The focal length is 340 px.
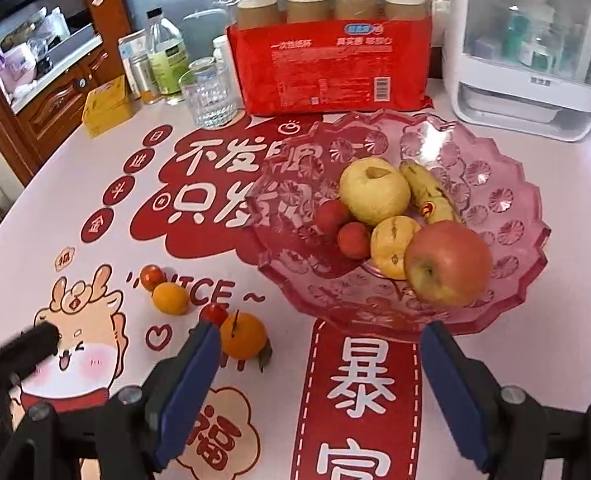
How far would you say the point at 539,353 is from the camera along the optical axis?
0.234 m

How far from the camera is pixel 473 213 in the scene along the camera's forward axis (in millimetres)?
314

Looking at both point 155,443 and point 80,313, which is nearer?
point 155,443

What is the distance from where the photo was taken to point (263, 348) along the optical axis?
11.20 inches

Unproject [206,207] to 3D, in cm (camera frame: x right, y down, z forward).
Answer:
(-10.8, -3.9, 40.3)

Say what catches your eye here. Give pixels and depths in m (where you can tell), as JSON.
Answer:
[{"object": "banana", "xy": [428, 192], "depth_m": 0.310}, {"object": "yellow-green apple", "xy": [373, 192], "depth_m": 0.302}, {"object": "pink glass fruit bowl", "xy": [503, 197]}, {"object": "red apple", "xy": [447, 262], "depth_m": 0.216}, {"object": "yellow pear", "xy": [393, 246], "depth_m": 0.271}]

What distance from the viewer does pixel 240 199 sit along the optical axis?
404mm

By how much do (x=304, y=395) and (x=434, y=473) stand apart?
12.2cm

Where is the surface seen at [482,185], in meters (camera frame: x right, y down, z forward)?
(0.194, -0.057, 0.315)

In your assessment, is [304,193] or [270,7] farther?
[270,7]

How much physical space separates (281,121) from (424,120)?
0.228 meters

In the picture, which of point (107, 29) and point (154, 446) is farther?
point (107, 29)

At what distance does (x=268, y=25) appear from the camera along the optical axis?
1.266 feet

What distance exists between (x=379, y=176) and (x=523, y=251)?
0.151m

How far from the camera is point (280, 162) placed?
33.6 centimetres

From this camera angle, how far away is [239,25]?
1.304 feet

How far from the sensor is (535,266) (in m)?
0.214

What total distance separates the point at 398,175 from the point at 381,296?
0.117m
